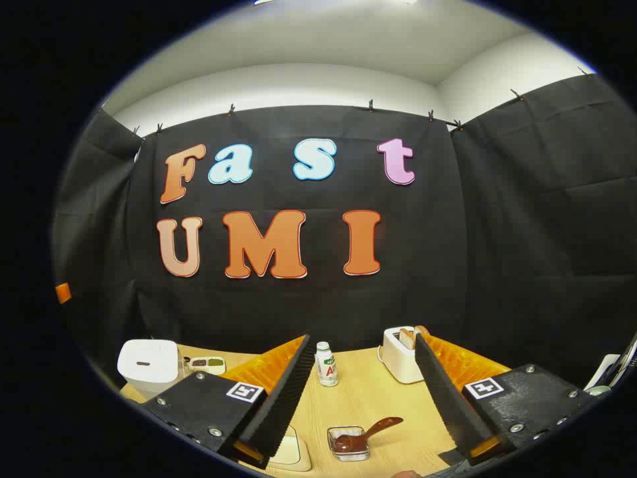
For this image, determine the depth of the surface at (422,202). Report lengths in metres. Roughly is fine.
about 0.93 m
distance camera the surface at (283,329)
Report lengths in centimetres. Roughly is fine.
about 86 cm
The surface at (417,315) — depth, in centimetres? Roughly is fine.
about 88 cm
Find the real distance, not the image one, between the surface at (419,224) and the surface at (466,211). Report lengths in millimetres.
about 293 mm
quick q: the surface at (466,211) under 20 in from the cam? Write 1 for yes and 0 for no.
0
